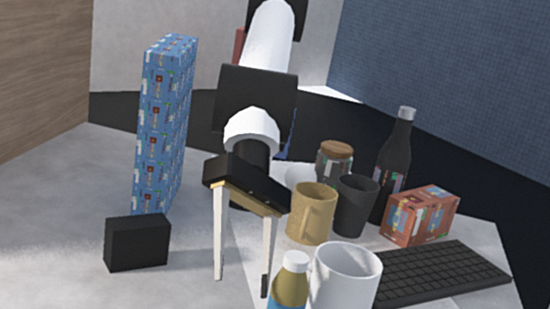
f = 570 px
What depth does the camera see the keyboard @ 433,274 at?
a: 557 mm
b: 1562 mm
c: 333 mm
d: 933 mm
d: 933 mm
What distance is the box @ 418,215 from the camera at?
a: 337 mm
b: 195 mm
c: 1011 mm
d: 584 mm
c: 1011 mm
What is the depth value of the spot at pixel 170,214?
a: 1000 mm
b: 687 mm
a: 1000 mm
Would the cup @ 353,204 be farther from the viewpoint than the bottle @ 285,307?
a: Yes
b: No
a: Yes
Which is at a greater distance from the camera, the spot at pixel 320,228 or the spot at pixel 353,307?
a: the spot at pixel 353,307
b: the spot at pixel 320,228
b: the spot at pixel 320,228
